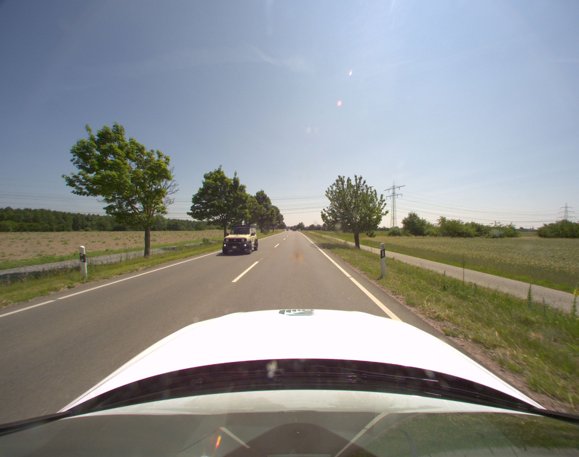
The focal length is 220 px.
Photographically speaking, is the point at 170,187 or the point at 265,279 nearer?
the point at 265,279

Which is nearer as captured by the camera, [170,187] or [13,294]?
[13,294]

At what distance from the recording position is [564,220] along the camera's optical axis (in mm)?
52908

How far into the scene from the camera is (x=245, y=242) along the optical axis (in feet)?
46.8

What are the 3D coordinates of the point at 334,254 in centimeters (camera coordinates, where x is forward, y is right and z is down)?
(1283, 244, 157)

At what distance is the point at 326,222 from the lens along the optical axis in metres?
21.9

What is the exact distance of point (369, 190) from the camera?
20160 mm

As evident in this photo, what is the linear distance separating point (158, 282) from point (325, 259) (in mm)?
6926

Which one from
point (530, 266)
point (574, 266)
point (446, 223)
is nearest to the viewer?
point (574, 266)

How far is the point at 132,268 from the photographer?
28.0 ft

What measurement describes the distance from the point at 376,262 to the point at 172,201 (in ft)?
48.0

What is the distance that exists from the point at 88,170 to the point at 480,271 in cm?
2318

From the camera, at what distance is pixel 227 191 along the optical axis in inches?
1087

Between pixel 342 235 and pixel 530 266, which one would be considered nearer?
pixel 530 266

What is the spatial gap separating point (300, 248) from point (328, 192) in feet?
27.1

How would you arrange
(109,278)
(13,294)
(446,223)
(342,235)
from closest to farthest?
(13,294) → (109,278) → (446,223) → (342,235)

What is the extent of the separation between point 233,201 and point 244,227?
1204 centimetres

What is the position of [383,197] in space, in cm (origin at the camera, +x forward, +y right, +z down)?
(1872, 775, -255)

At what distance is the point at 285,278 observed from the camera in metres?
6.62

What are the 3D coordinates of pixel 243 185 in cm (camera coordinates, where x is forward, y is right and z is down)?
(2816, -656, -537)

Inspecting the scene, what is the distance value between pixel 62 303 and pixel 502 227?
6423 centimetres

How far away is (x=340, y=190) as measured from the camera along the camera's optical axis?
19.2 metres

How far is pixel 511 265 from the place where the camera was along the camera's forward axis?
12.3 meters
